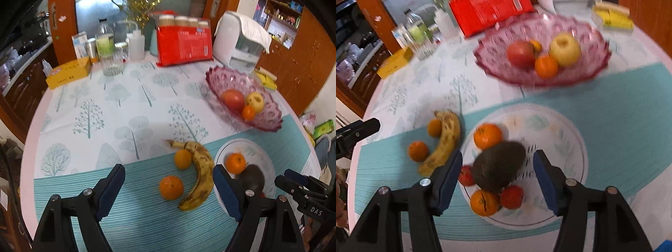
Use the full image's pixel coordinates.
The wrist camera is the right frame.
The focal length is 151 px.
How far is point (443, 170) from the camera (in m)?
0.091
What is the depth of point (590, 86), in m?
0.254
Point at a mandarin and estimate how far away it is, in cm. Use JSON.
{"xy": [488, 135], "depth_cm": 21.5}
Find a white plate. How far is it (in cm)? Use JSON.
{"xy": [568, 138], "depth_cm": 21.5}
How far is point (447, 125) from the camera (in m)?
0.253
